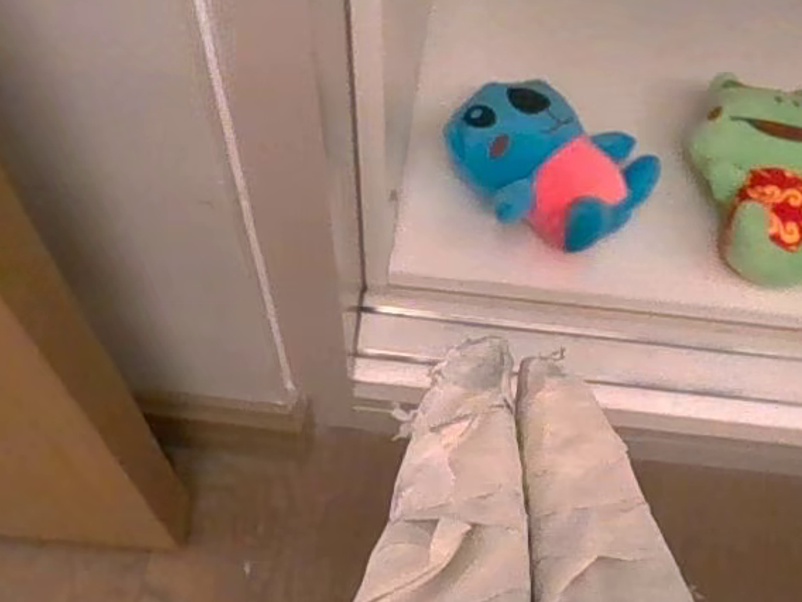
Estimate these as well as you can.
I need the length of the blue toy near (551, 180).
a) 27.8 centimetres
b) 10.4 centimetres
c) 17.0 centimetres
c
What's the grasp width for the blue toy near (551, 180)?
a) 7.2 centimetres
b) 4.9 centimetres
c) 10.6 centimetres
c
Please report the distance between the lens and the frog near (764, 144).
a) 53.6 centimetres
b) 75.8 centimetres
b
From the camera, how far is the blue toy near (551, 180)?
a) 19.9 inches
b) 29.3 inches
b
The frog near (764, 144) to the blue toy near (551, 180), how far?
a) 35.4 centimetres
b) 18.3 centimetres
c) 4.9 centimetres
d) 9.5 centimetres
b
